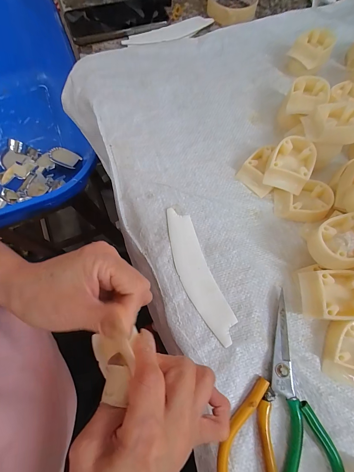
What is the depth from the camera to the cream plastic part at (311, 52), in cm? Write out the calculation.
Edges: (331, 31), (289, 73)
Actual size parallel to the image plane ≈ 8.9 cm
Apparent size = sqrt((331 - 289)^2 + (73 - 31)^2) = 59 px
Focal length ≈ 240 px
Distance = focal length * actual size / apparent size = 240 * 8.9 / 59 = 36.2 cm
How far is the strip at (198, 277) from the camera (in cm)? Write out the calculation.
Edges: (167, 208), (230, 346)
Actual size parallel to the image plane ≈ 16.7 cm
Apparent size = sqrt((230 - 167)^2 + (346 - 208)^2) = 152 px
Distance = focal length * actual size / apparent size = 240 * 16.7 / 152 = 26.4 cm
